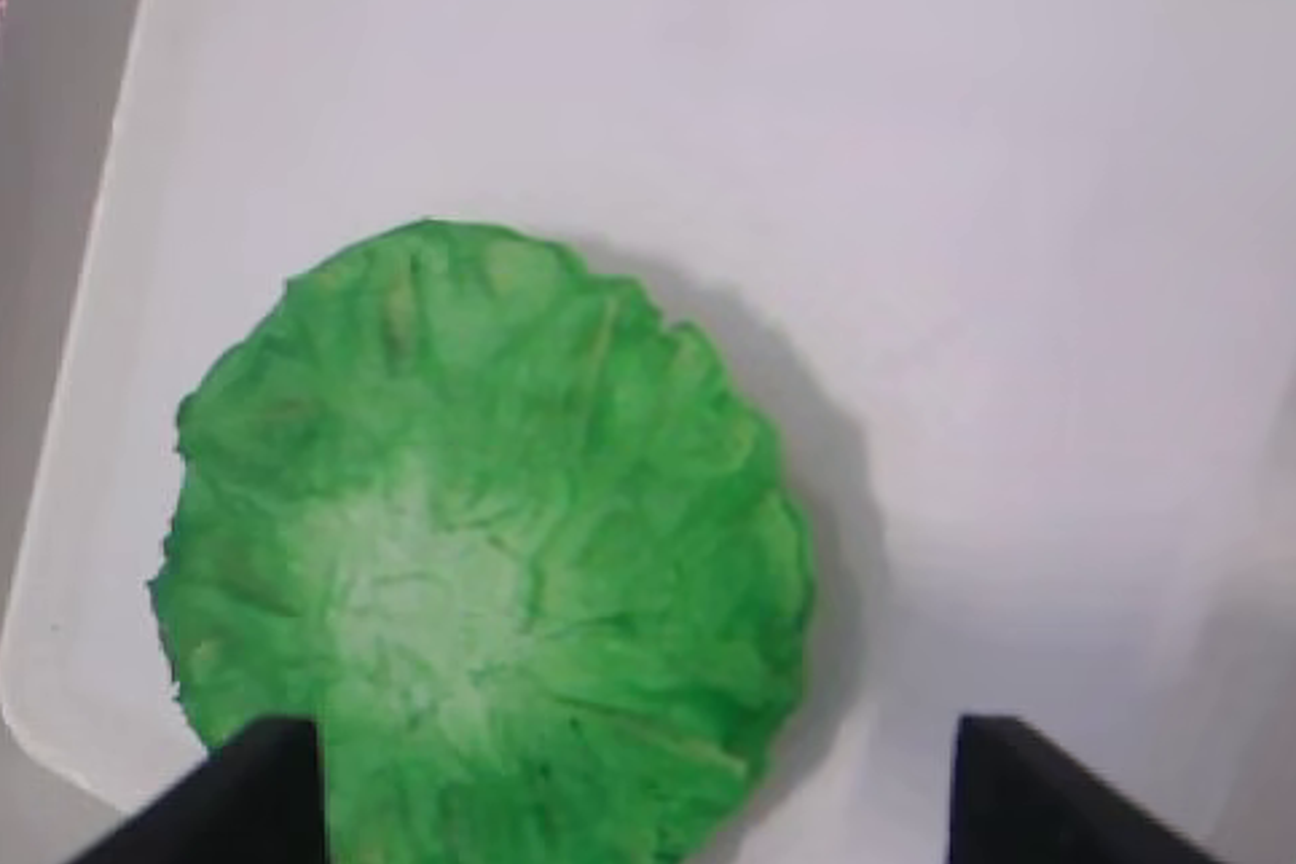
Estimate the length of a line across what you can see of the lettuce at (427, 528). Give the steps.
Actual span ≈ 11.2 cm
Opposite edges: (231, 349), (738, 812)
Span in pixels = √((738 - 231)² + (812 - 349)²) = 687 px
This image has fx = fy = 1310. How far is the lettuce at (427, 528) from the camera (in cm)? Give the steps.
Depth = focal length × actual span / span in pixels = 1310 × 11.2 / 687 = 21.4 cm
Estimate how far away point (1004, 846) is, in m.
0.105
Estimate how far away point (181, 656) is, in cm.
22.5
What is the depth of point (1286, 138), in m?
0.182
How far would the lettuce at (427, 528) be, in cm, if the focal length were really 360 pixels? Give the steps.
Depth = focal length × actual span / span in pixels = 360 × 11.2 / 687 = 5.9 cm
